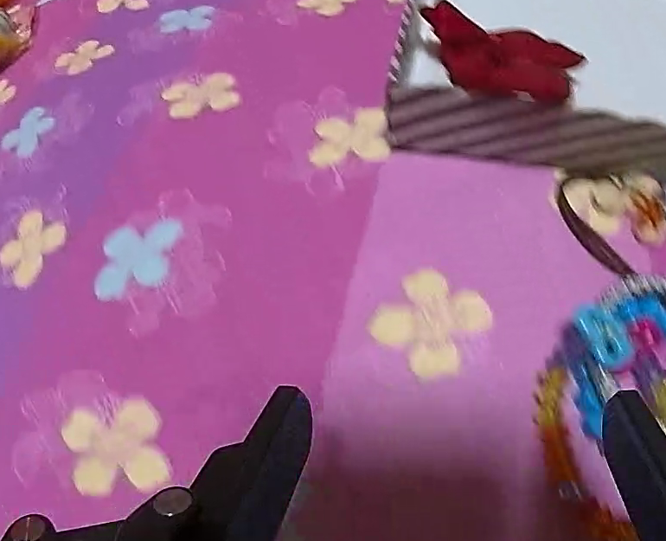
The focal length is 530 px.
Query: What depth would a depth sensor at the camera report for point column 448, row 460? Reply in plain English.
Result: 155 mm, roughly.
Query: how far away is point column 632, row 10 from the camera in this shot
Reply in plain English.
Result: The depth is 292 mm.
Query: What distance is point column 570, row 152 from the camera at? Reply in plain English.
Result: Approximately 203 mm.
